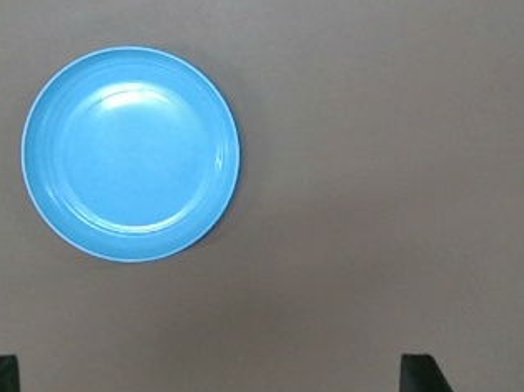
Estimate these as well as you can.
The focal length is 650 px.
Determine whether the blue plate is wider than 8.5cm.

yep

Quick one: depth of the blue plate? Use cm.

60.5

